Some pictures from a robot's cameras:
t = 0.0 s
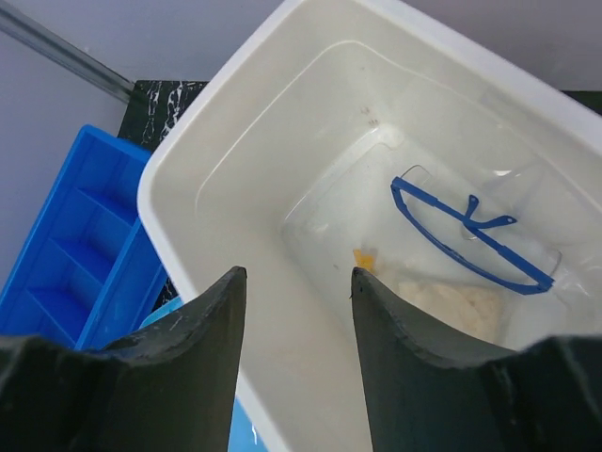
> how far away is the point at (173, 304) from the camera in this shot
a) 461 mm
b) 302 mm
a
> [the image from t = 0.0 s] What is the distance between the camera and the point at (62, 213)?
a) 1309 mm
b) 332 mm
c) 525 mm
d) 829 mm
c
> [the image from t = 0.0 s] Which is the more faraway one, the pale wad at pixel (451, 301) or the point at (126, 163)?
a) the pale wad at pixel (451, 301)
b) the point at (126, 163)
b
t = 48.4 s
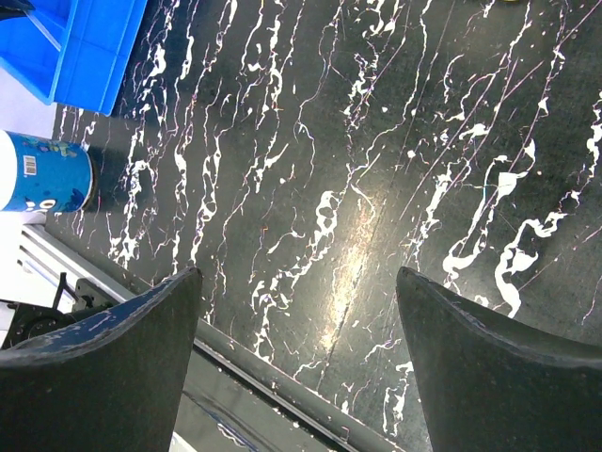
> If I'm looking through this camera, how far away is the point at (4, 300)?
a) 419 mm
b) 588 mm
a
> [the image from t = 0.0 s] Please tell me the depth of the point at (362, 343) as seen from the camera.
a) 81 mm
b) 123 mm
b
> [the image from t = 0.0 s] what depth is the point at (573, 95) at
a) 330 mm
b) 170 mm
a
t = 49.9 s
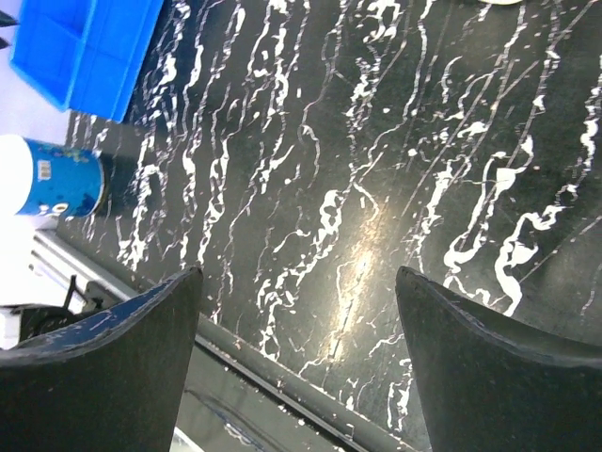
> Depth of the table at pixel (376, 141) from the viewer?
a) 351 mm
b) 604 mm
a
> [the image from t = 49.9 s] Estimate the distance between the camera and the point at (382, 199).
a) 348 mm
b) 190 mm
a
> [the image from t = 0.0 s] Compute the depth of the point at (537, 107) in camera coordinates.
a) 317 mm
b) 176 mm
b
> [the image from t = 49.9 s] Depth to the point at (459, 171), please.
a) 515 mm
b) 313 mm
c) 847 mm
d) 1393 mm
b
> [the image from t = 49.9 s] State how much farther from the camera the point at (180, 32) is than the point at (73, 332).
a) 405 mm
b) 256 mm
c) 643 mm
a
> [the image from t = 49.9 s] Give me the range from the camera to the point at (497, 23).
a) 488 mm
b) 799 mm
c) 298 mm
c
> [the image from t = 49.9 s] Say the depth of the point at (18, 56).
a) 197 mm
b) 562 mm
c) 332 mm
b
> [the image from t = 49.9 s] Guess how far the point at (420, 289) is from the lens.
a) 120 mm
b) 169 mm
a
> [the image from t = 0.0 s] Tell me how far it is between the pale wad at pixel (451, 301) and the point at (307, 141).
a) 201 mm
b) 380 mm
a
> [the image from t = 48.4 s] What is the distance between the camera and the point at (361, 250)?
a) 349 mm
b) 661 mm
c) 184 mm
a
